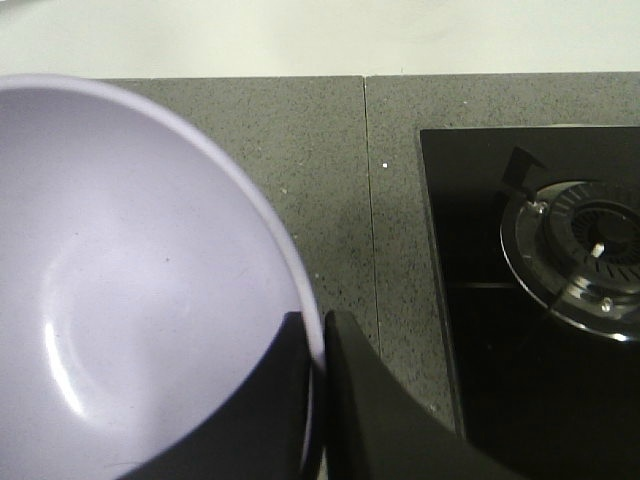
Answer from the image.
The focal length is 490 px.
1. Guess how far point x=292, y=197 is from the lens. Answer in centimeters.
Roughly 51.3 cm.
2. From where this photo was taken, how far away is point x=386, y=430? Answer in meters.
Somewhere near 0.070 m.
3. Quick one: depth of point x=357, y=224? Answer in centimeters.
49.0 cm from the camera.
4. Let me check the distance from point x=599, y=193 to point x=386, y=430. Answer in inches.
roughly 18.3 in
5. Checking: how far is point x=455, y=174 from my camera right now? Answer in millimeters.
Estimated at 518 mm.
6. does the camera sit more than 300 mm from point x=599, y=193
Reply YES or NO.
YES
